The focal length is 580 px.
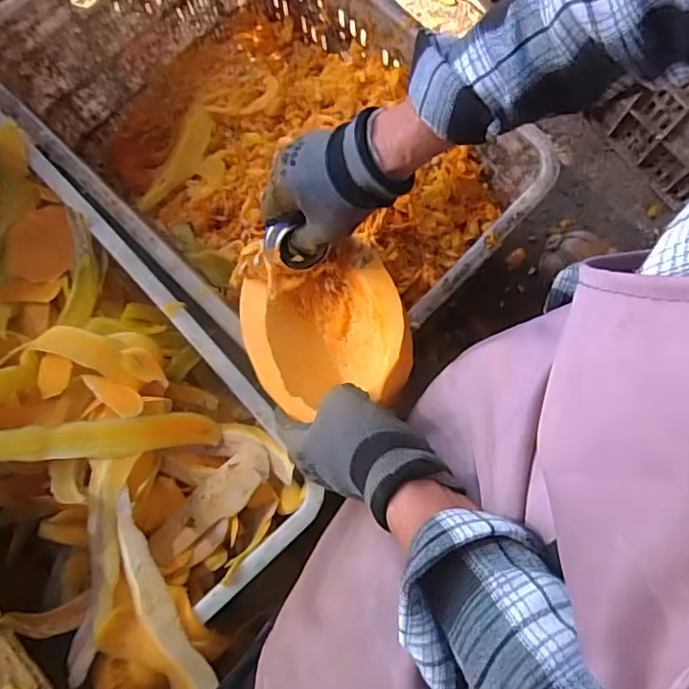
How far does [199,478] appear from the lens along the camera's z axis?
534 millimetres

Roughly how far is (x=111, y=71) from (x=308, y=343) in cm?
46.3

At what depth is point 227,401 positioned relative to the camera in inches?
21.77

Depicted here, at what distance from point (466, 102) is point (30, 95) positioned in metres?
0.542

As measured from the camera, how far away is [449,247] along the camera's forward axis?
0.651 metres

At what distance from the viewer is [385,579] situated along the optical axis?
0.353 meters

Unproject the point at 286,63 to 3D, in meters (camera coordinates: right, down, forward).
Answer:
(-0.071, -0.352, 0.748)

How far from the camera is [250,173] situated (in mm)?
647

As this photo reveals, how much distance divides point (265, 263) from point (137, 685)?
348 millimetres

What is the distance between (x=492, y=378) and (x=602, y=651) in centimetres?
17.9

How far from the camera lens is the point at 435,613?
304 millimetres

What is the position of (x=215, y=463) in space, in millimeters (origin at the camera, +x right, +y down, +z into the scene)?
(-117, 111, 542)

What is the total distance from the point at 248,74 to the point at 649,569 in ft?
2.251

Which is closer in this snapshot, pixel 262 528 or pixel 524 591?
pixel 524 591

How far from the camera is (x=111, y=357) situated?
0.499 m

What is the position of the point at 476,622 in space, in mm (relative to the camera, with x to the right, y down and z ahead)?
(67, 141, 286)

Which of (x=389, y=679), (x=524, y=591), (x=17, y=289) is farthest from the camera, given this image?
(x=17, y=289)

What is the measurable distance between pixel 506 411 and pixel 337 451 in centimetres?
11.0

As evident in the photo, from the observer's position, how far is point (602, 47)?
0.321 metres

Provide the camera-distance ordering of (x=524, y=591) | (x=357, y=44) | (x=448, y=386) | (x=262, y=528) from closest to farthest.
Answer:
(x=524, y=591), (x=448, y=386), (x=262, y=528), (x=357, y=44)

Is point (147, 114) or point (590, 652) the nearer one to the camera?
point (590, 652)

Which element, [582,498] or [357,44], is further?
[357,44]

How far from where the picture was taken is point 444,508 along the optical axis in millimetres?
335
